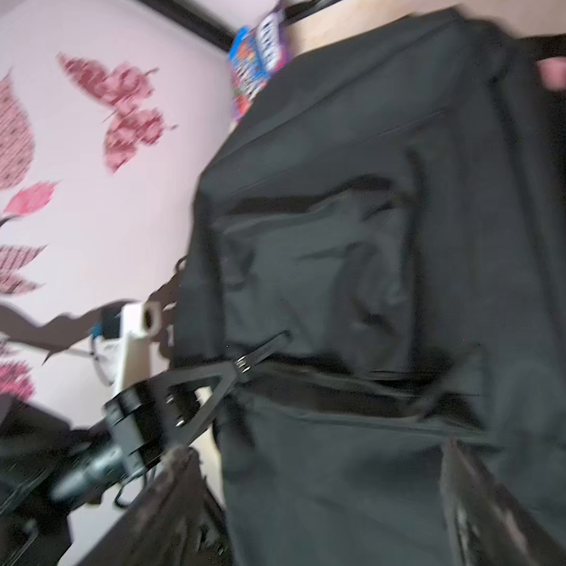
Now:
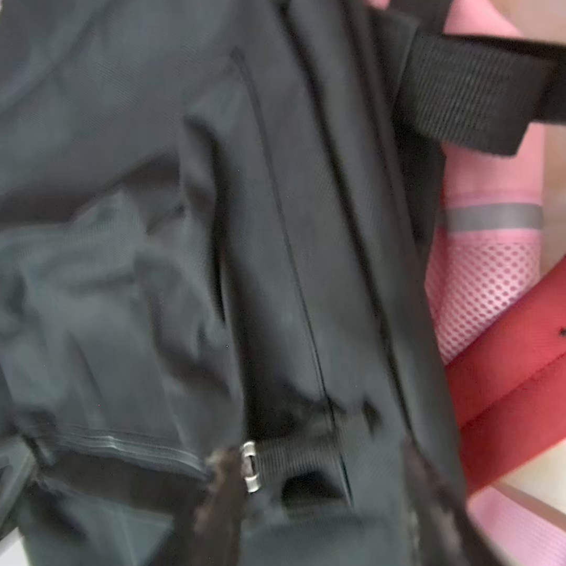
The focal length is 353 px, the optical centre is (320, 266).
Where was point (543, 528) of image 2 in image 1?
out of view
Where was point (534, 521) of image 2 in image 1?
out of view
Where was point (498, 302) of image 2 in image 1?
out of view
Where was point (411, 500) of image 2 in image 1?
on the gripper
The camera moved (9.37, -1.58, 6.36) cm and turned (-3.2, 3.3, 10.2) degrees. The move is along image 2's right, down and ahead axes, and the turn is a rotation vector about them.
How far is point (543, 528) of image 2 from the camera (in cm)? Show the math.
In image 1: out of view, so can't triangulate
Depth: about 16.6 cm
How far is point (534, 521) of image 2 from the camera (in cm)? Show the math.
In image 1: out of view, so can't triangulate
Depth: about 16.9 cm
